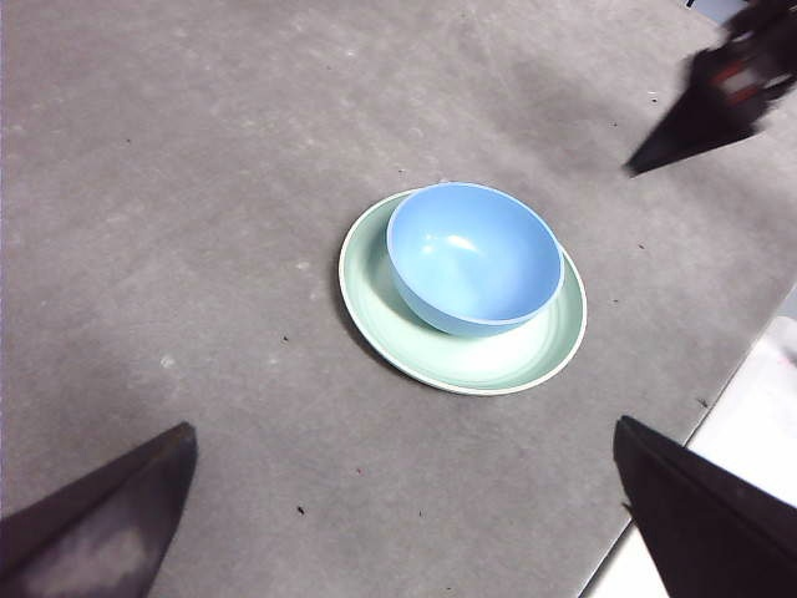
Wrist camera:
<question>Should the bowl at (475, 256) go left or right, in this view, to end up in line with the gripper?</question>
<answer>left</answer>
<question>Relative to the plate at (516, 360), how far left/right, up/down and forward/back is the bowl at (475, 256), using the camera's directions? I need it in cm. Count right and up and forward as positive.</question>
<answer>[-2.7, 8.4, 4.0]</answer>
